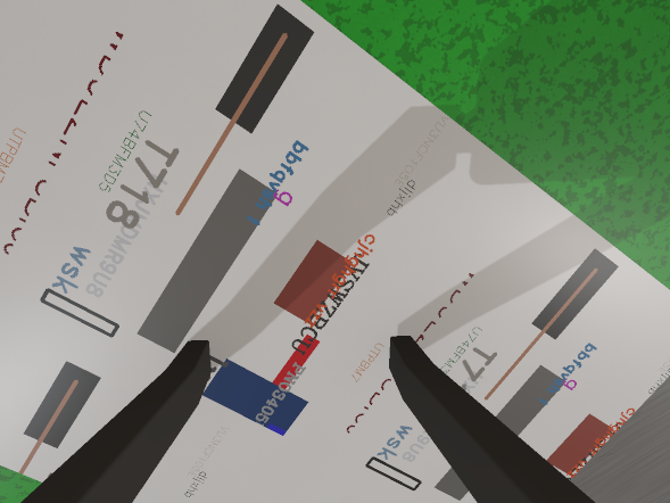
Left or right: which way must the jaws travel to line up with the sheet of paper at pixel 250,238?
left
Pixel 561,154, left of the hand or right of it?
right
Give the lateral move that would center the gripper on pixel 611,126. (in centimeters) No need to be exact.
11 cm to the right
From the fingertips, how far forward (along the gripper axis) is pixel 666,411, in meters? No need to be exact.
roughly 0.01 m
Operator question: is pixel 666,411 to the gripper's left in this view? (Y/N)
N
